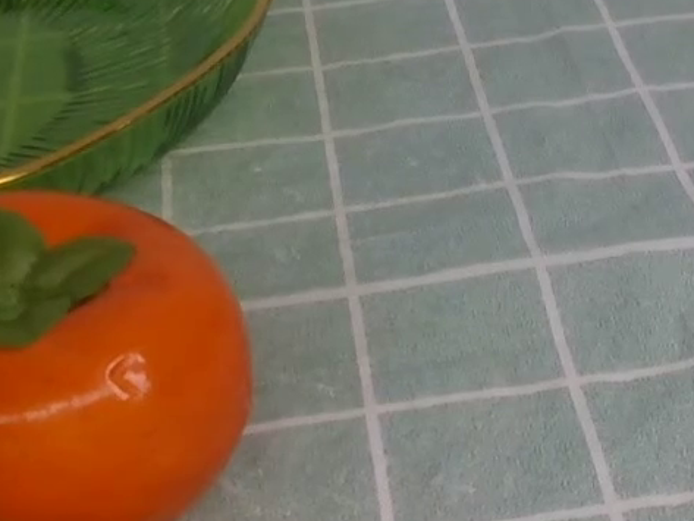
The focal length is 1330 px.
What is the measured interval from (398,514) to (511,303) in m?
0.076

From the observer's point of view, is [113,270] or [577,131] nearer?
[113,270]

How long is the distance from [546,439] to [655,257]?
7.3 centimetres

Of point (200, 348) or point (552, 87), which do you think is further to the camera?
point (552, 87)

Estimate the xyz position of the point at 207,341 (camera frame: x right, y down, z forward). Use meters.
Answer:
(-0.028, 0.016, 0.270)

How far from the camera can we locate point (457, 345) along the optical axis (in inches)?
12.98

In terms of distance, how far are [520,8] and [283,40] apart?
0.082m

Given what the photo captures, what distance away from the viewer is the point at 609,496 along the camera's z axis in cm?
28.7

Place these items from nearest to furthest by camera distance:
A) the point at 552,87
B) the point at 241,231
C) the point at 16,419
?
the point at 16,419
the point at 241,231
the point at 552,87

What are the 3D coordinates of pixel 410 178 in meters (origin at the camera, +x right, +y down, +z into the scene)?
(0.018, -0.024, 0.390)

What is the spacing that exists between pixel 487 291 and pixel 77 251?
119mm

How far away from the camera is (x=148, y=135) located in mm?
379

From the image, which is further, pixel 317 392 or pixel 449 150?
pixel 449 150

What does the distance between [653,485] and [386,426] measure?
0.064 metres

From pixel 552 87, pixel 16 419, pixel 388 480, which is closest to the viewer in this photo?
pixel 16 419

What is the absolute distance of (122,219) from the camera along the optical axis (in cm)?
29.3

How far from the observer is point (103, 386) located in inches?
9.90

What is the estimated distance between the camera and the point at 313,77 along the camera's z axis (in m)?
0.442

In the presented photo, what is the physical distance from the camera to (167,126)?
384 mm

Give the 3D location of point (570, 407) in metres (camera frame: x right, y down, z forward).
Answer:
(0.053, 0.035, 0.310)

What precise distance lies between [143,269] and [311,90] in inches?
6.82

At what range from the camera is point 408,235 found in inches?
14.52

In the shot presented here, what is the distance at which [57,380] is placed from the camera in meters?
0.250
